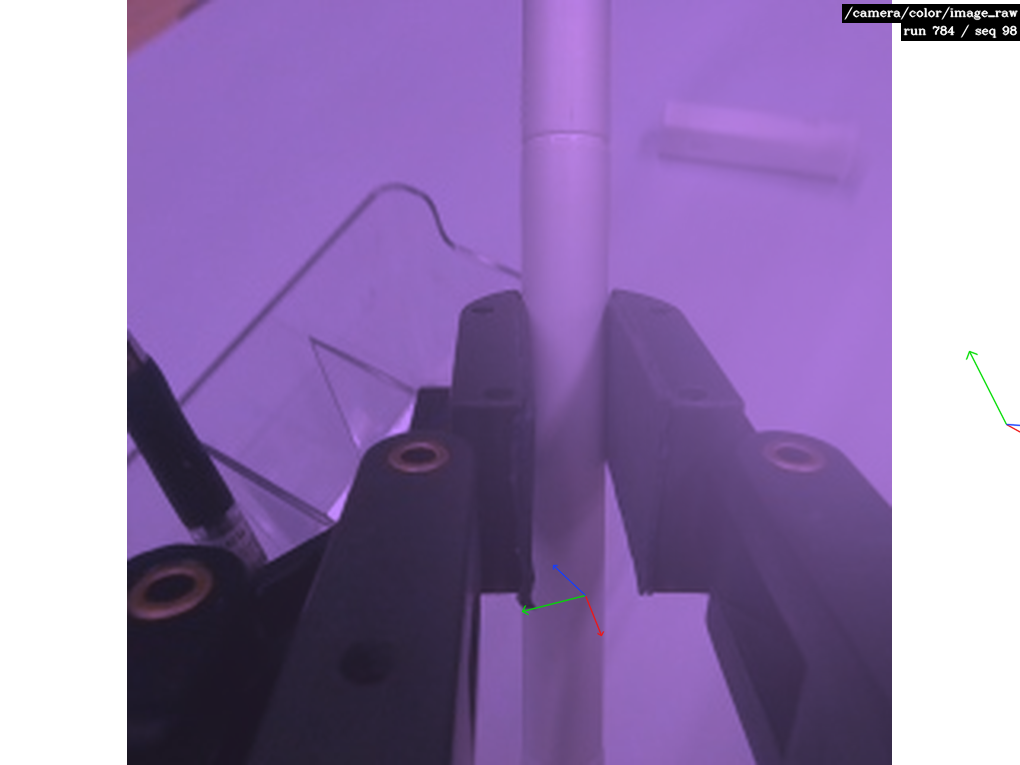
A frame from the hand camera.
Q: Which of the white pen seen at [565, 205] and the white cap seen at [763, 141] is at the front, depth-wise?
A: The white pen.
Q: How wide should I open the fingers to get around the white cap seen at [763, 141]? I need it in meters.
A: 0.024 meters.
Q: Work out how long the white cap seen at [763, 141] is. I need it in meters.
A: 0.087 meters.
